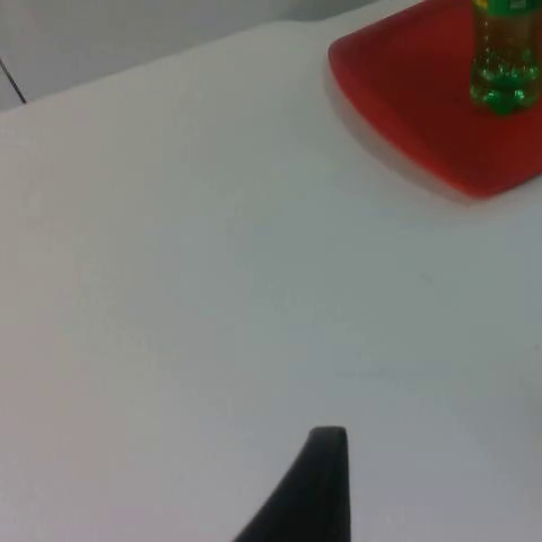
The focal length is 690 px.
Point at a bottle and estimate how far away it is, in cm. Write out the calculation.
Location: (505, 85)
Endpoints: (474, 56), (540, 57)
Size in pixels = sqrt((540 - 474)**2 + (57 - 56)**2) = 66 px
True size ~ 5.4 cm
Distance from the camera = focal length * true size / size in pixels = 690 * 5.4 / 66 = 56.5 cm
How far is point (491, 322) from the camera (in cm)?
47.3
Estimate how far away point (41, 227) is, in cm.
58.1
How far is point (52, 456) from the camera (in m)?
0.446
